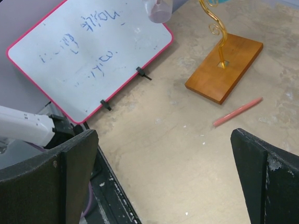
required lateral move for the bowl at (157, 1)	left
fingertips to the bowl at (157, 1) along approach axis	402 mm
